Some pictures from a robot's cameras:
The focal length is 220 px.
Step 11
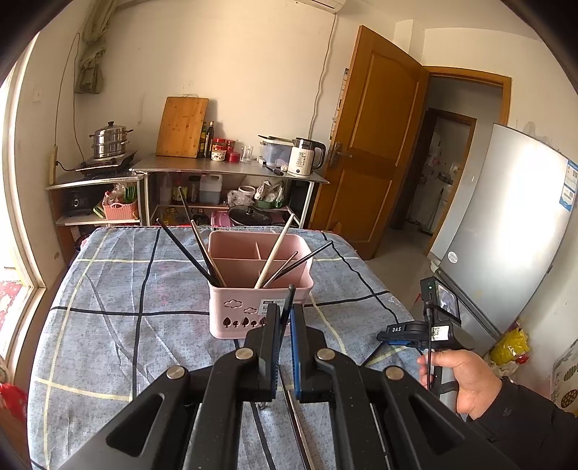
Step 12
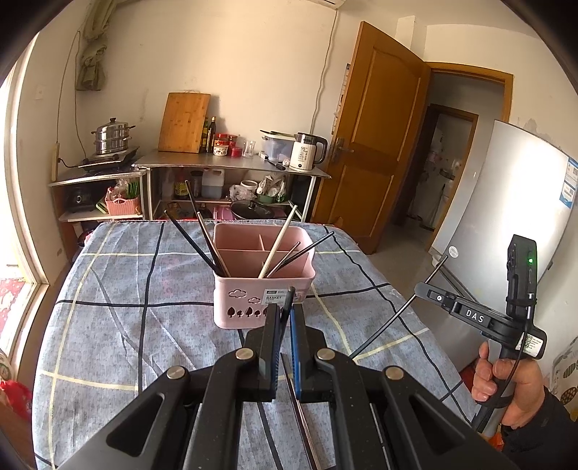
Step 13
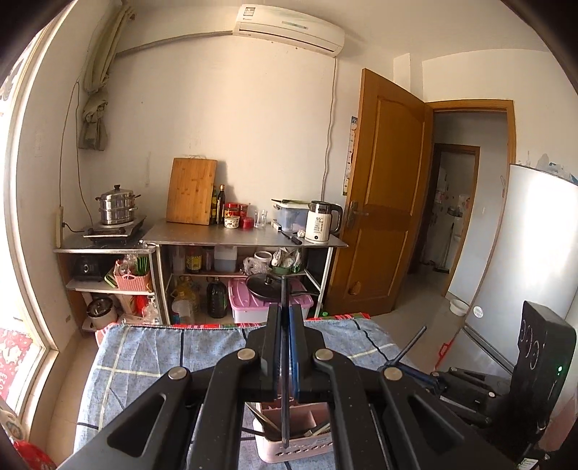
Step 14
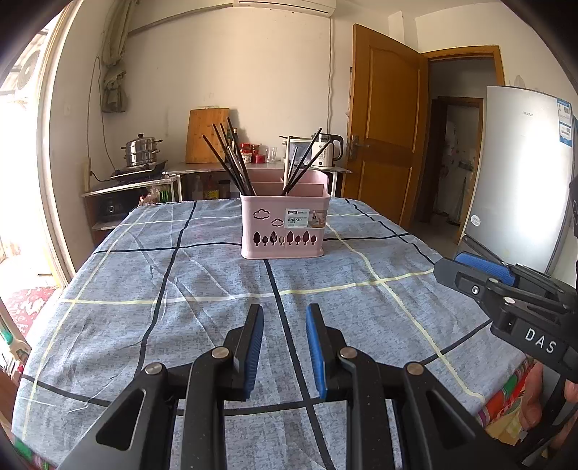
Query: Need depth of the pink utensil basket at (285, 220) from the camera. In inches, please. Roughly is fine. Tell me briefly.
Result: It's 14 in away.
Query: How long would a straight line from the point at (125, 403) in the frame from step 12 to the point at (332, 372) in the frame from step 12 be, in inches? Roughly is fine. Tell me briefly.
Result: Just about 12 in.
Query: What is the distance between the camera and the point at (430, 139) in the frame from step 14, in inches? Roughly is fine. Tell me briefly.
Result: Around 94 in.
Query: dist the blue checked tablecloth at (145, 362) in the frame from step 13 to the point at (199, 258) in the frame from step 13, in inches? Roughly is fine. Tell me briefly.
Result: It's about 44 in.
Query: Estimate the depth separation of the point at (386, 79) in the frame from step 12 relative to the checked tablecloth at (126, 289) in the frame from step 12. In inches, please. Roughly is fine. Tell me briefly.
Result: Around 31 in deeper.
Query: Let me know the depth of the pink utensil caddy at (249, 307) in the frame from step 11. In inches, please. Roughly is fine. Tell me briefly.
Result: It's 12 in away.
